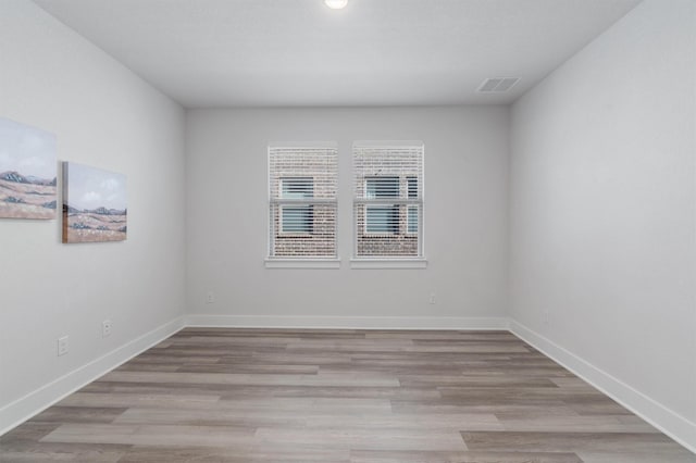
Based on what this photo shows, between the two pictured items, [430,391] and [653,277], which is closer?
[653,277]

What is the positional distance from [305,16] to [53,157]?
201 centimetres

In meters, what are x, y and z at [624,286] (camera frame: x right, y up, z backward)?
(1.95, -0.39, -2.80)

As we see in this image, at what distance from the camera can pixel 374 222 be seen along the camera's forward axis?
5.05 meters

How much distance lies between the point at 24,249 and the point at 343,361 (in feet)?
8.44

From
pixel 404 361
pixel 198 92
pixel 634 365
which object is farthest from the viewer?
pixel 198 92

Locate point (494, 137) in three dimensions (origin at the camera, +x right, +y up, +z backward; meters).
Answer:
(1.79, 1.15, -4.88)

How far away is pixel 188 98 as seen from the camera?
4.59 metres

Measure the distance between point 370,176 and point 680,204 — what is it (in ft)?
10.6

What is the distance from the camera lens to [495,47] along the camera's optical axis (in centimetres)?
329

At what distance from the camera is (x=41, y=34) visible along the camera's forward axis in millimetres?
2707

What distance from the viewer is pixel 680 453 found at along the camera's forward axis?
85.7 inches

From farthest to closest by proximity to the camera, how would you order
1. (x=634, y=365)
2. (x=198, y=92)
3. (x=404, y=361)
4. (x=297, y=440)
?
(x=198, y=92), (x=404, y=361), (x=634, y=365), (x=297, y=440)

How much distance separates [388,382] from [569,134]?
8.74 ft

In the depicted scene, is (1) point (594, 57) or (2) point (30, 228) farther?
(1) point (594, 57)

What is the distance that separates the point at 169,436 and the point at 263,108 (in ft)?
12.4

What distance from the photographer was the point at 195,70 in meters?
3.77

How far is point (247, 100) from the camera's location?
4.64m

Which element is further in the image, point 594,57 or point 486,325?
point 486,325

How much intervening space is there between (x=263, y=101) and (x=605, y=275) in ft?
12.7

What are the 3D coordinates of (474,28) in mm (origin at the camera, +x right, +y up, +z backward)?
(951, 1522, -2986)

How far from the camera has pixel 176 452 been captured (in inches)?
85.4

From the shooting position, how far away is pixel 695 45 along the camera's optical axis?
2.22 m
